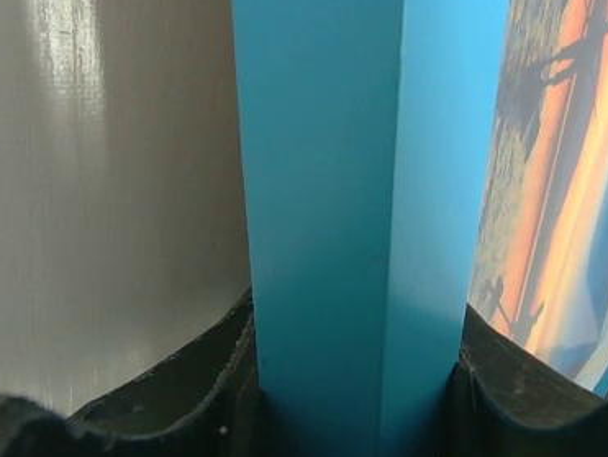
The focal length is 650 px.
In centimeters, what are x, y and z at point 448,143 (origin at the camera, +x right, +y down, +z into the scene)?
(1.6, -0.9, 7.0)

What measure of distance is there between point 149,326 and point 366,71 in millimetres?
81

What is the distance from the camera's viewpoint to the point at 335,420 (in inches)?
3.24

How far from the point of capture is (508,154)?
190mm

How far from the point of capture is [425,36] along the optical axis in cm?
6.1

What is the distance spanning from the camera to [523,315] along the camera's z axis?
0.26m

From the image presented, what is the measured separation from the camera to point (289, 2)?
2.49 inches

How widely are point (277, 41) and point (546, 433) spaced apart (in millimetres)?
47

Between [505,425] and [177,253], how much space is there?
0.10 m

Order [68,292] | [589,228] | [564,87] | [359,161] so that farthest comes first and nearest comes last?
[589,228] → [564,87] → [68,292] → [359,161]

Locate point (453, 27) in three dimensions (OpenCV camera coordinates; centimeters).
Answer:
(1.5, -2.0, 6.4)

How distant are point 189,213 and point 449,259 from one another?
0.06 meters

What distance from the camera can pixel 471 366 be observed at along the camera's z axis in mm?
90

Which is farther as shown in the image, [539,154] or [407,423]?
[539,154]

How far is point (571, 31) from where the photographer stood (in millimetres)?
190

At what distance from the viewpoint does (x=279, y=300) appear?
8.0 cm

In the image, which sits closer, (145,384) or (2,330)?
(145,384)

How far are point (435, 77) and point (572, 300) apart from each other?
10.37 inches

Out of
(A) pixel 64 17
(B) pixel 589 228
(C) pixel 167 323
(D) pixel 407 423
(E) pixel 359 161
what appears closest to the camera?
(D) pixel 407 423

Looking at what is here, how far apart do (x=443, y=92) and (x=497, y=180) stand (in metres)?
0.13

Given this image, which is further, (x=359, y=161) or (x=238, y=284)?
(x=238, y=284)

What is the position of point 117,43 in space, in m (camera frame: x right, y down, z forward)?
(-0.027, -0.027, 0.096)

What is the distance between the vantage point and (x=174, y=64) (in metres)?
0.10
